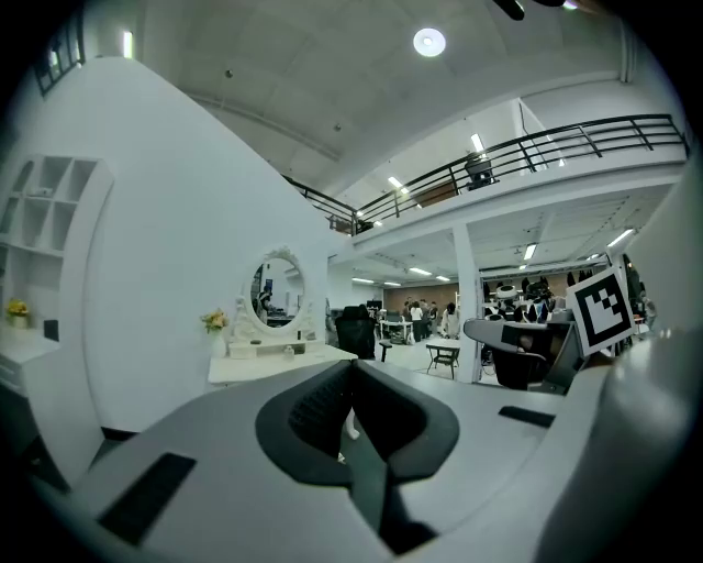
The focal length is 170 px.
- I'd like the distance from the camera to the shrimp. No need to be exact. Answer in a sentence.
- The camera can't see the shrimp from here.
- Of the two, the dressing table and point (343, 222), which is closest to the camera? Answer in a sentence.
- The dressing table is closer to the camera.
